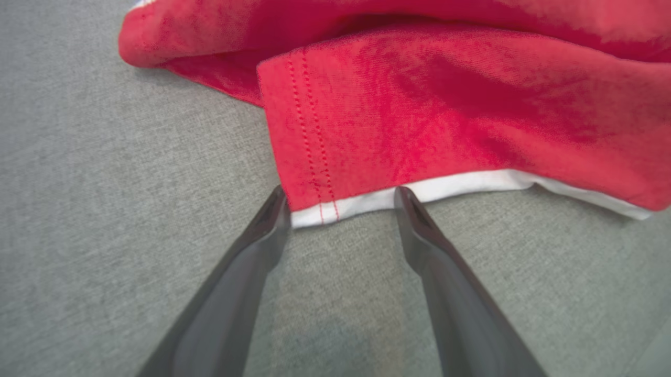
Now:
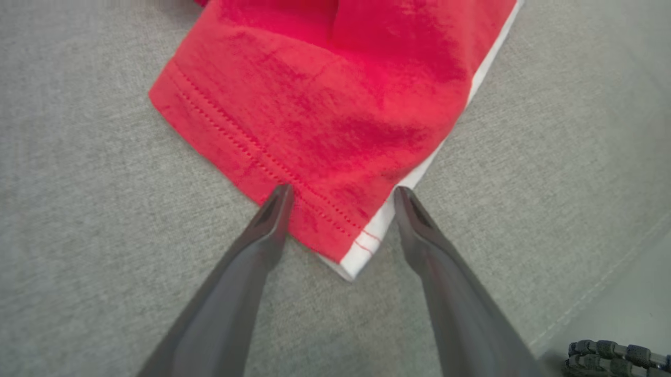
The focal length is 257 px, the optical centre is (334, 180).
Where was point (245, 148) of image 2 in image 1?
hidden
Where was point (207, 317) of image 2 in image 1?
on the gripper
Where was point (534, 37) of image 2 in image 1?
hidden
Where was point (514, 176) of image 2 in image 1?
[538, 287]
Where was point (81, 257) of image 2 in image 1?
out of view
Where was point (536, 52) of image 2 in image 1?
hidden
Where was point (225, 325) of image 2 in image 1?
on the gripper
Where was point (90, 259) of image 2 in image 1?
out of view
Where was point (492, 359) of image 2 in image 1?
on the gripper
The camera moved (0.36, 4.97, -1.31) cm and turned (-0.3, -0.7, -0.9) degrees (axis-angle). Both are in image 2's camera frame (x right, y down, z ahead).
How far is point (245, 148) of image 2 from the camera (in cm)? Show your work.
Same point in image 1: hidden, so can't triangulate
Depth by eye: about 10.1 cm
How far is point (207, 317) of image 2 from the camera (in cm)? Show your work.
Same point in image 1: it moves with the camera, so can't triangulate
Depth by eye: about 5.8 cm
